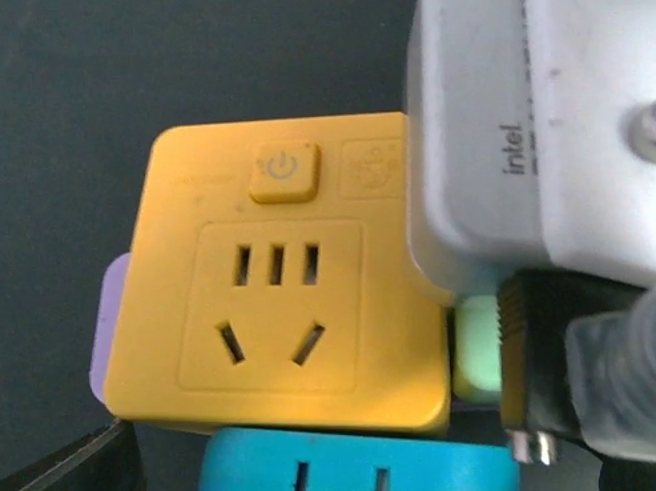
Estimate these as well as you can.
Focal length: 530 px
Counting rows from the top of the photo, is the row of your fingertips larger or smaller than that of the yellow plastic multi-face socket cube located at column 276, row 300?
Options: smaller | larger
larger
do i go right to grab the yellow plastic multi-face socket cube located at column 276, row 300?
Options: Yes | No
No
